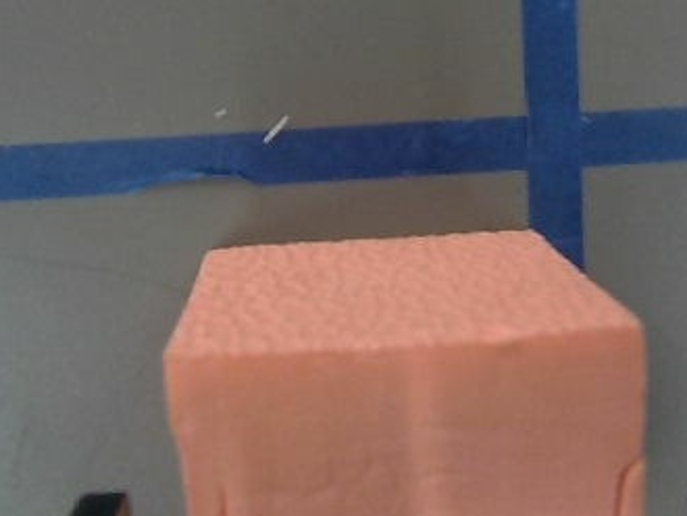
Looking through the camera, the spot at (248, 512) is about 12.3 centimeters away.
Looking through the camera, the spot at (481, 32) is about 16.9 centimeters away.
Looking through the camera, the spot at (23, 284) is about 17.6 centimeters away.
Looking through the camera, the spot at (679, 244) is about 17.9 centimeters away.
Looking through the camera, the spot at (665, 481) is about 18.9 centimeters away.
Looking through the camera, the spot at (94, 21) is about 16.6 centimeters away.
